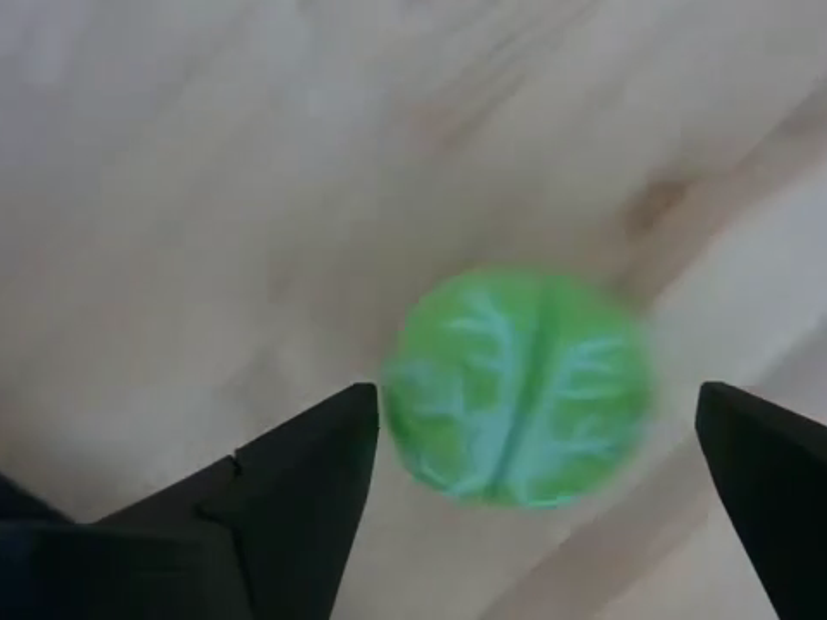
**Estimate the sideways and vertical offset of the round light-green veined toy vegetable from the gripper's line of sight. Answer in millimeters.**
6 millimeters to the left and 13 millimeters up.

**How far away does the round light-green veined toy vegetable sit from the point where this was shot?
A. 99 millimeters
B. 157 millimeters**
A

